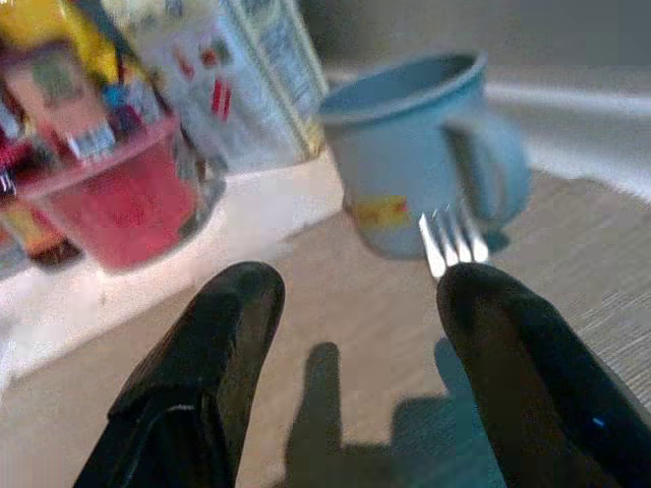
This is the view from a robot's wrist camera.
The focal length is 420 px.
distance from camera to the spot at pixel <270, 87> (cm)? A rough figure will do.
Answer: 34 cm
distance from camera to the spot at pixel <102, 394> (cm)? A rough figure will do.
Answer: 22 cm
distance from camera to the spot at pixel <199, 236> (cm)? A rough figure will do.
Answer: 34 cm
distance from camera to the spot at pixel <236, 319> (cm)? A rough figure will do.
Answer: 7 cm
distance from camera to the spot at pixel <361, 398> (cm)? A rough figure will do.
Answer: 16 cm
